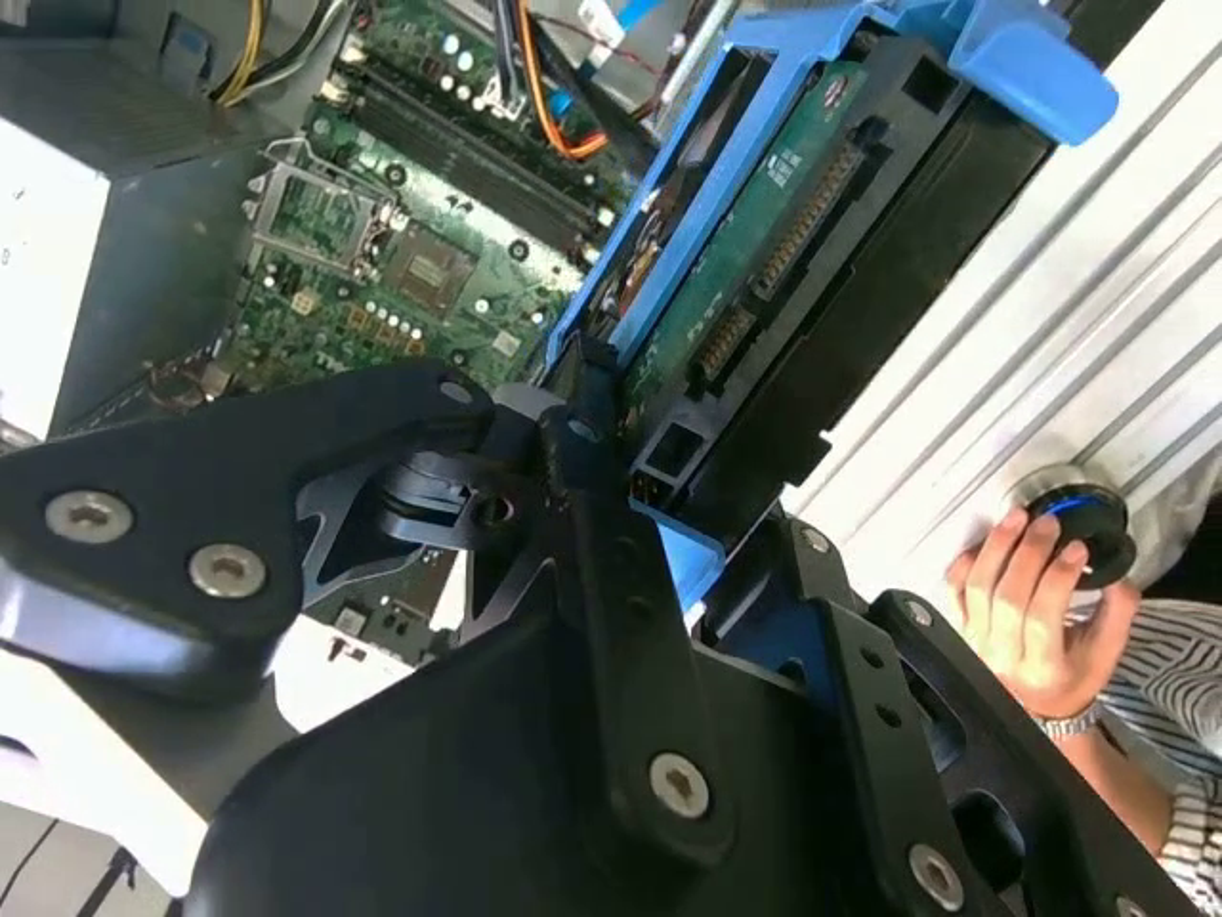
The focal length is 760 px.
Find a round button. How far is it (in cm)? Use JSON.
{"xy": [1070, 526], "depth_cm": 44.4}
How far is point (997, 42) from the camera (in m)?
0.092
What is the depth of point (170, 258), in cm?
34.6
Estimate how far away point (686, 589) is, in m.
0.129
